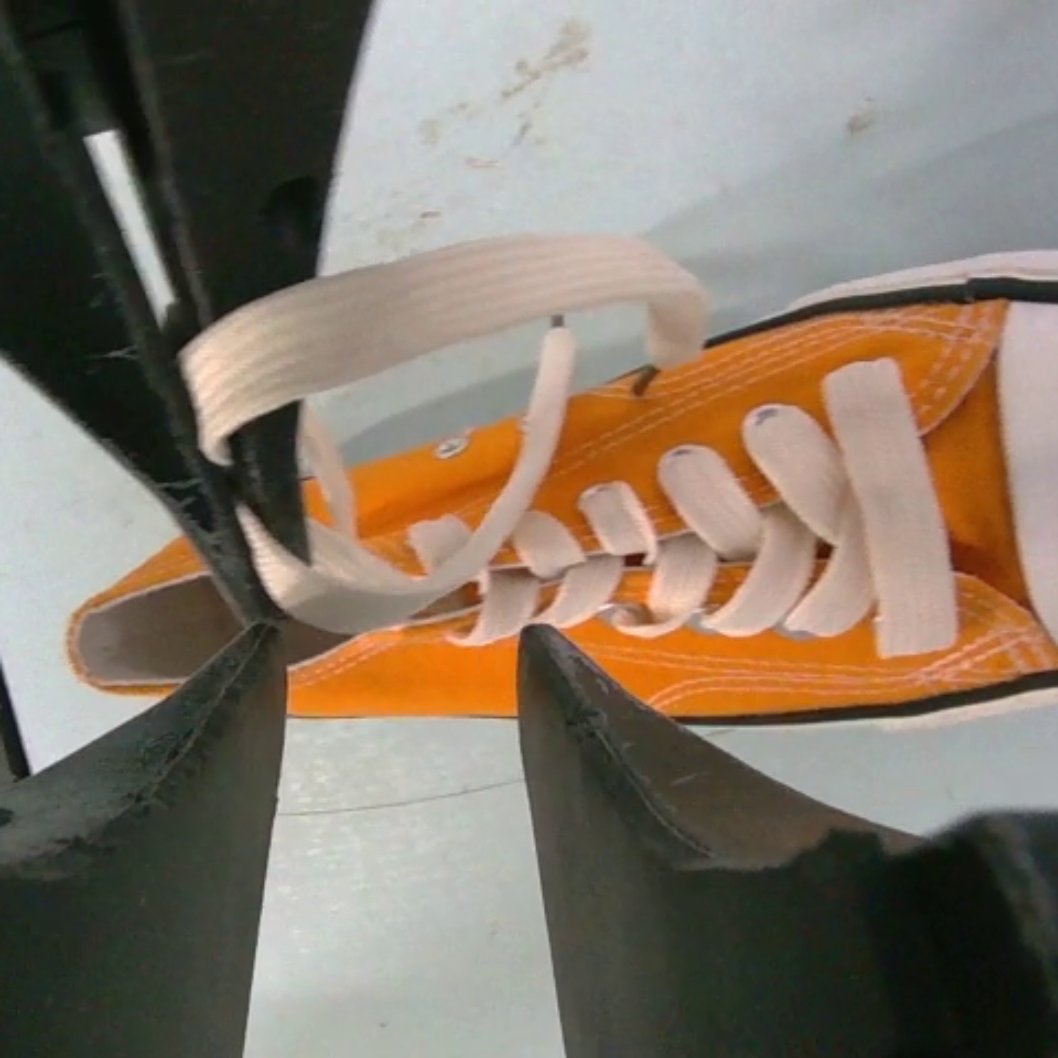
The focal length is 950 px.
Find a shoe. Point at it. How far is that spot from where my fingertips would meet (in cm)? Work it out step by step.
Where the fingertips would meet: at (395, 644), depth ≈ 14.9 cm
Shoe: at (915, 505), depth ≈ 15.4 cm
Ahead = object depth − fingertip depth = 15.4 − 14.9 = 0.5 cm
Right of the fingertips ≈ 8.5 cm
Down from the fingertips ≈ -2.2 cm
Distance = √(ahead² + right² + down²) = √(0.5² + 8.5² + (-2.2)²) = 8.8 cm
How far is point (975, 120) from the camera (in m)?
0.192
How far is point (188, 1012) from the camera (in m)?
0.085
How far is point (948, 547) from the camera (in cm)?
16.6
